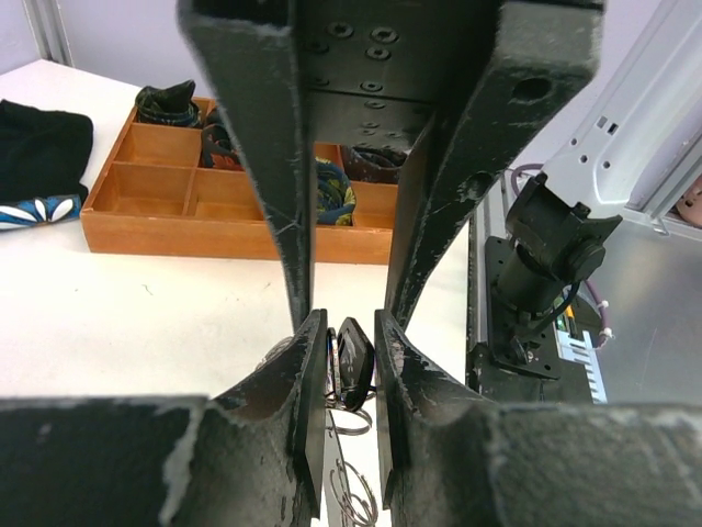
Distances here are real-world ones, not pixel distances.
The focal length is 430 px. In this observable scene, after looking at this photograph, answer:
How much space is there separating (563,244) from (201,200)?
375 mm

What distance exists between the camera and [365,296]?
17.41 inches

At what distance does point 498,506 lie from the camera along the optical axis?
0.029m

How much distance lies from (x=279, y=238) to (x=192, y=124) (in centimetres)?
46.6

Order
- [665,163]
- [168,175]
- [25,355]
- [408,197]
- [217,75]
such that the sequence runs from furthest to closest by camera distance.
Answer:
[665,163] > [168,175] > [25,355] > [408,197] > [217,75]

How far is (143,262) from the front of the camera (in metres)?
0.416

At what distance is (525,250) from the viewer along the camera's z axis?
16.70 inches

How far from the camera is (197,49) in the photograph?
0.080m

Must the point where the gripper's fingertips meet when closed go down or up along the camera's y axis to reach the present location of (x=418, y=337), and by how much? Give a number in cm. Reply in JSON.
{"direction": "down", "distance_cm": 5.4}

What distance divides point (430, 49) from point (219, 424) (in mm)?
92

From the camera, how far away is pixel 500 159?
10.6 cm

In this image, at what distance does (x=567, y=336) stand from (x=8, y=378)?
0.505m

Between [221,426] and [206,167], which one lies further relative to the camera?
[206,167]

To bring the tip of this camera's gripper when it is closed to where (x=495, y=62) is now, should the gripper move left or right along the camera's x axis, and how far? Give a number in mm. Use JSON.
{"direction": "right", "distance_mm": 28}

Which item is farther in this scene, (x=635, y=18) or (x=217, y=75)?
(x=635, y=18)

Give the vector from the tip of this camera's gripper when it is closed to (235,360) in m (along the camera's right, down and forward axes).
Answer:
(-0.101, 0.063, 0.212)

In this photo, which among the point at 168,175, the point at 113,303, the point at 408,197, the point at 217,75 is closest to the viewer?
the point at 217,75

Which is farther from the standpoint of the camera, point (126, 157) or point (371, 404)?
point (126, 157)

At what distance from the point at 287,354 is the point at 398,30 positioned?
0.251 feet

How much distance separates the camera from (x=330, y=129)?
15.1 cm

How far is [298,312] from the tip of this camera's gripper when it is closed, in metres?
0.019

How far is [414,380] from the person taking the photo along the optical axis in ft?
0.278

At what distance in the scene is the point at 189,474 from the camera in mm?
30

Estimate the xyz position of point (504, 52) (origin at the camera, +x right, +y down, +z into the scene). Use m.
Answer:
(0.027, -0.038, 0.078)

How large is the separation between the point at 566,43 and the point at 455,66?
0.097 feet

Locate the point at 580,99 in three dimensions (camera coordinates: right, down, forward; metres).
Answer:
(0.321, -0.235, 0.610)

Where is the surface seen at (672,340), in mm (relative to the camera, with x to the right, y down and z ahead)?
(359, 89, 482)
